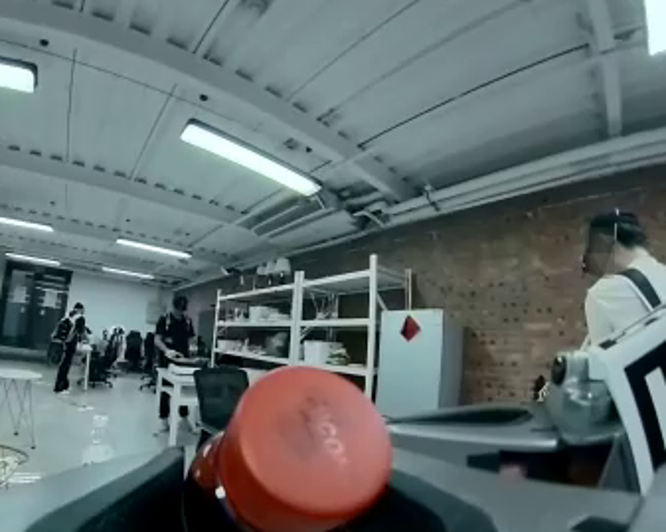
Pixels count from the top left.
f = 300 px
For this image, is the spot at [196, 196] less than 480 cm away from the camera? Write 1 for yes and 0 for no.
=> 1
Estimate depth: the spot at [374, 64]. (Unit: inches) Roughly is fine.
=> 73 in.
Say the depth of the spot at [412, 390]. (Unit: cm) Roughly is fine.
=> 223 cm.
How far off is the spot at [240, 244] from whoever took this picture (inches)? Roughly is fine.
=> 196 in.
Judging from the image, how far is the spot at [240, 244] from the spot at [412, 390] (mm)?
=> 3764 mm.
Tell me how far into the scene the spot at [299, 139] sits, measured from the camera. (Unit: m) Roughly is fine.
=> 2.25 m.
